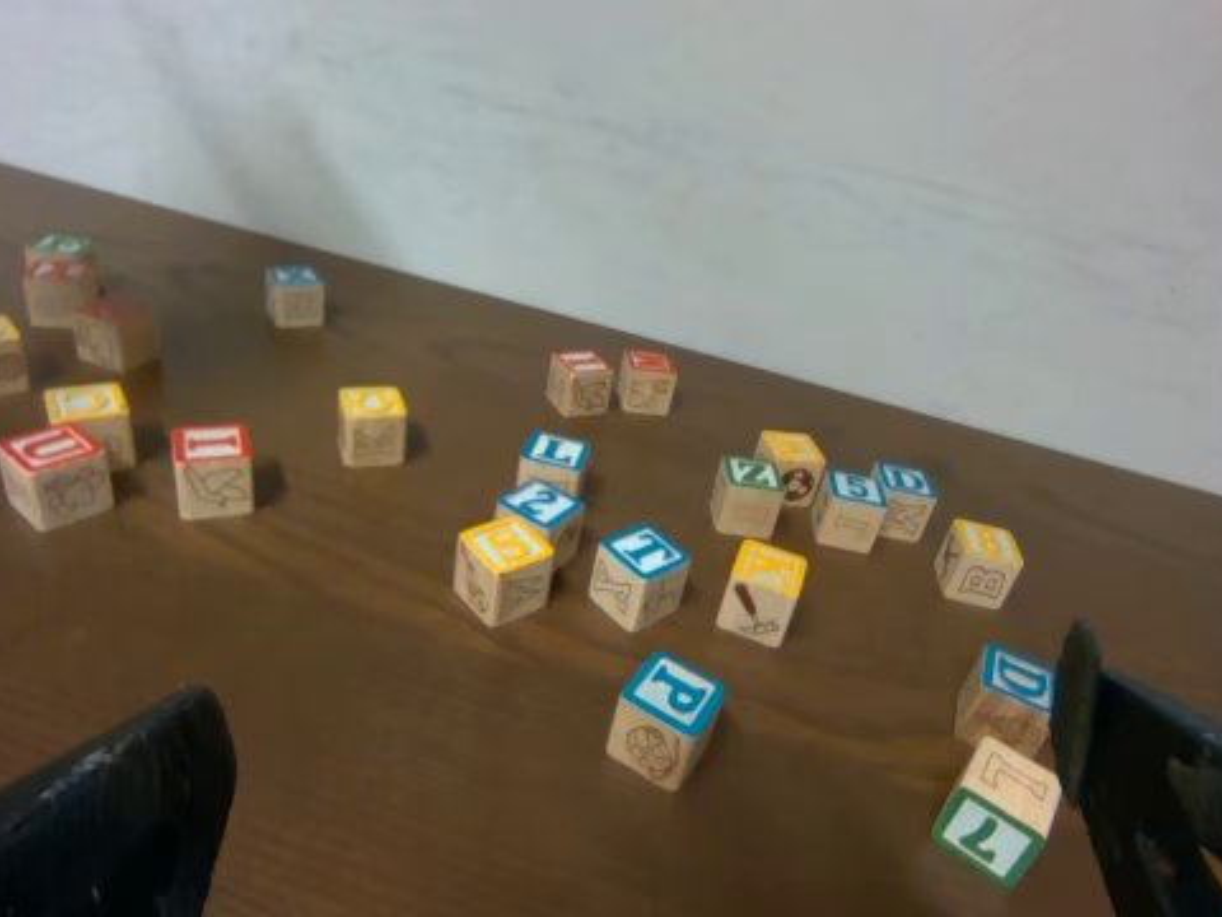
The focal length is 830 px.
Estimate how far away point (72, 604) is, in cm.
31.0
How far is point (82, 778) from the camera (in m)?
0.071
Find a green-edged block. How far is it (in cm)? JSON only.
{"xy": [978, 831], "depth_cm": 28.5}
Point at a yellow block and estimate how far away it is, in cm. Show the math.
Location: (770, 569)
Edge pixels: (737, 556), (802, 578)
Size in the image = sqrt((802 - 737)**2 + (578 - 556)**2) = 69 px
Real size ~ 3.0 cm
Distance = focal length * real size / size in the image = 830 * 3.0 / 69 = 36.1 cm
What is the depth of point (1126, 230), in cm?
52.9
